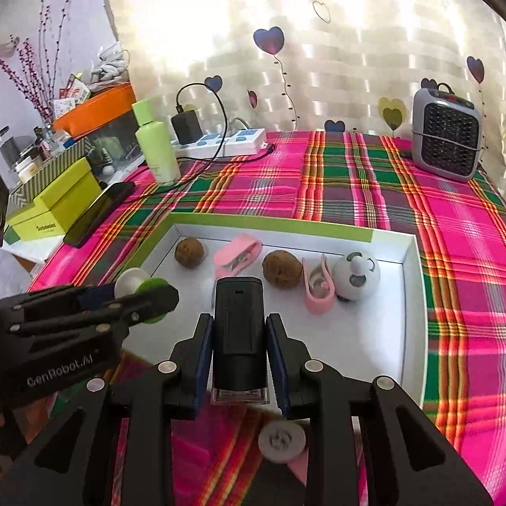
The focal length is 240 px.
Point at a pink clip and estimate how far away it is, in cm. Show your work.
Location: (319, 297)
Opposite edges: (304, 285), (333, 283)
Apparent size = sqrt((333 - 304)**2 + (285 - 283)**2) = 29 px
Real size ~ 2.1 cm
Depth = focal length * real size / apparent size = 240 * 2.1 / 29 = 17.4 cm
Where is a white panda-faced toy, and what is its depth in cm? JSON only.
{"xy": [356, 274], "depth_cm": 16.1}
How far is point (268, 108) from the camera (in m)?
0.444
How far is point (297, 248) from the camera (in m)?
0.214
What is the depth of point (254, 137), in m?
0.382
